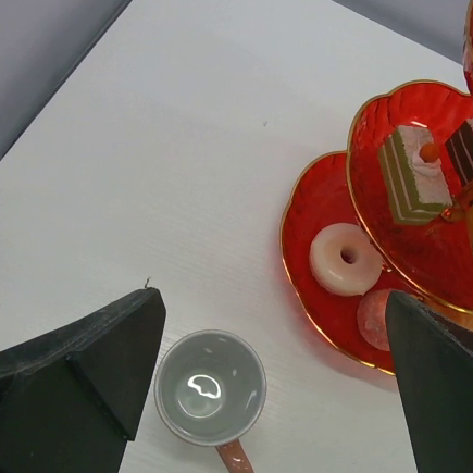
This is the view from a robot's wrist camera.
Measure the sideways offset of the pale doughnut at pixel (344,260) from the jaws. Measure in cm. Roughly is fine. 6 centimetres to the right
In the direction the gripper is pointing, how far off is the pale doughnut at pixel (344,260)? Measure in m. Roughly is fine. roughly 0.16 metres
